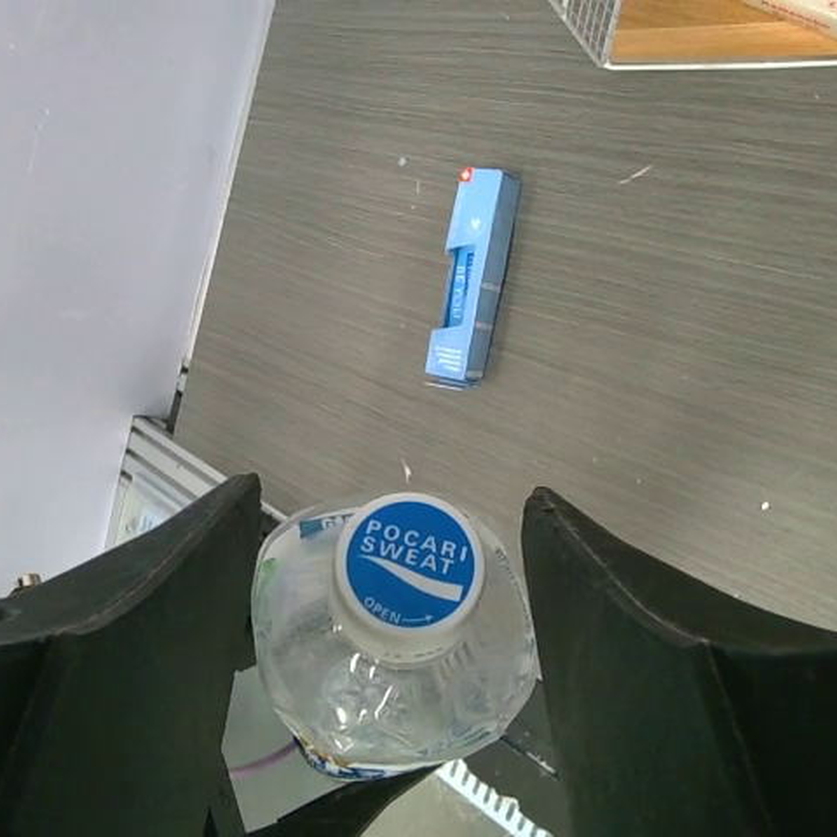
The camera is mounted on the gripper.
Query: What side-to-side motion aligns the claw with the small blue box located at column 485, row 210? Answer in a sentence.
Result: That's 6.5 centimeters right.
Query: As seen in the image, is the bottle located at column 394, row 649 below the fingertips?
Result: Yes.
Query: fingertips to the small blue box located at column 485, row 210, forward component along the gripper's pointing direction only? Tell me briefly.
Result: Looks like 36.5 centimeters.
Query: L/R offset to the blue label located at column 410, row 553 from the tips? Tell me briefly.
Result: Probably 0.5 centimeters right.
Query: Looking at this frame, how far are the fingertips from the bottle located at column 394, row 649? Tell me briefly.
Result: Looks like 3.2 centimeters.
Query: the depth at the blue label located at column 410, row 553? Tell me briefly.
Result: Roughly 13.4 centimeters from the viewpoint.
